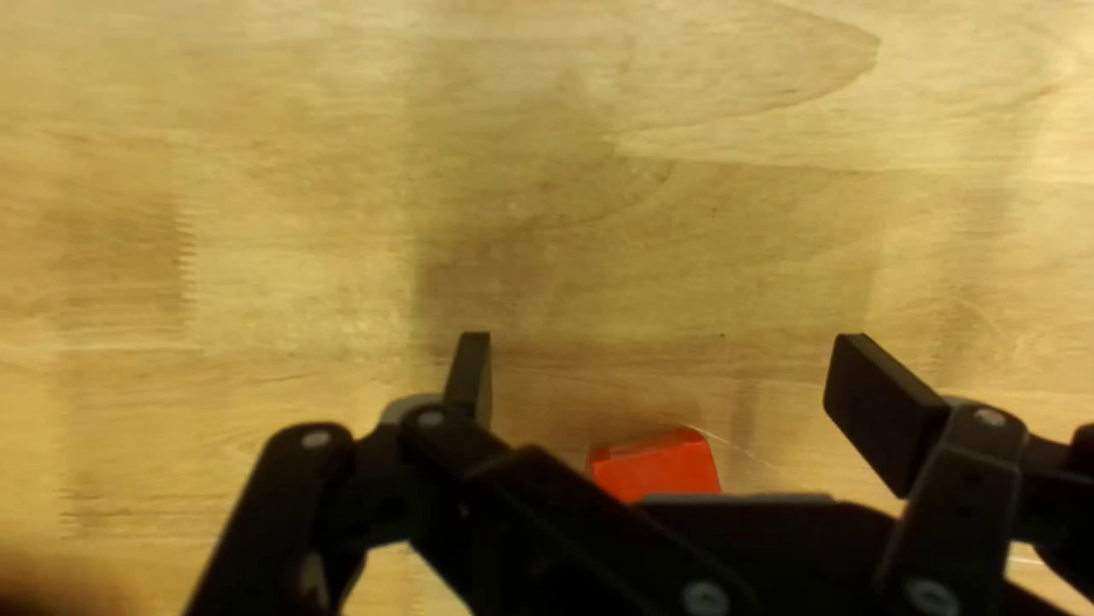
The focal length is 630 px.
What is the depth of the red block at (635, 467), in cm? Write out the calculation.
Real size ≈ 4.1 cm
Endpoints: (591, 472), (713, 459)
Apparent size = sqrt((713 - 591)^2 + (472 - 459)^2) = 123 px
Depth = focal length * real size / apparent size = 630 * 4.1 / 123 = 21.0 cm
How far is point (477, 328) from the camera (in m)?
0.22
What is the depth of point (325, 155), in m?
0.21
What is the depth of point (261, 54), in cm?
20.0
